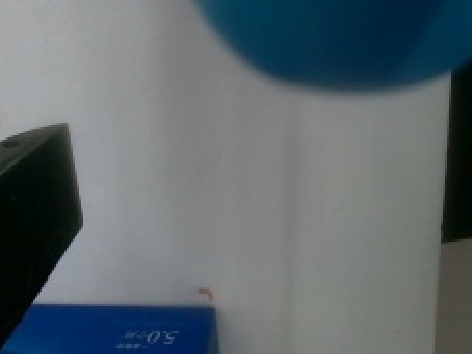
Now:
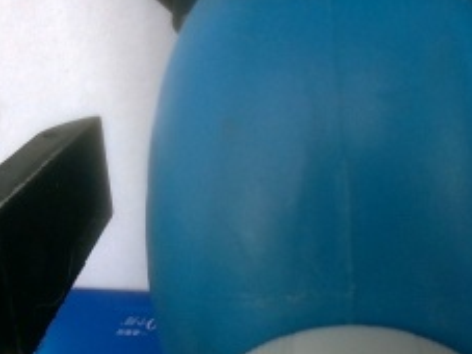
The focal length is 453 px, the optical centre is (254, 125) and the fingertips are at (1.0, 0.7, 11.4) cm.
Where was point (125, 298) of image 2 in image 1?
[124, 313]
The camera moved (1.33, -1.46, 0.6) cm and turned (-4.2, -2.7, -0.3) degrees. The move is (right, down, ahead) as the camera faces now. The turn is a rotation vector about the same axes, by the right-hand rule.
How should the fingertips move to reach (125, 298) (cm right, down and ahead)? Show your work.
Same point in image 1: (124, 313)
Lens distortion: small
Corrected for the turn = (124, 313) rotated by (4.2, 2.7, 0.3) degrees = (149, 273)
Shift in y = 273 - 298 = -25 px
Pixels from centre = 273 - 125 = 148 px
Depth = (focal length * move down - pixels from centre * move ahead) / shift = (453 * (-1.46) - 148 * 0.6) / (-25) = (-661.38 - 88.8) / (-25) = -750.18 / (-25) = 30.0 cm
Right of the camera = (x - centre x) * depth / focal length = (125 - 254) * 30.0 / 453 = -8.5 cm
Down from the camera = (y - centre y) * depth / focal length = (298 - 125) * 30.0 / 453 = 11.5 cm
Offset = (right, down, depth) - fingertips = (-8.5, 11.5, 30.0) - (1.0, 0.7, 11.4) = (-9.5, 10.8, 18.6) cm
Would the fingertips close on that exact spot? no
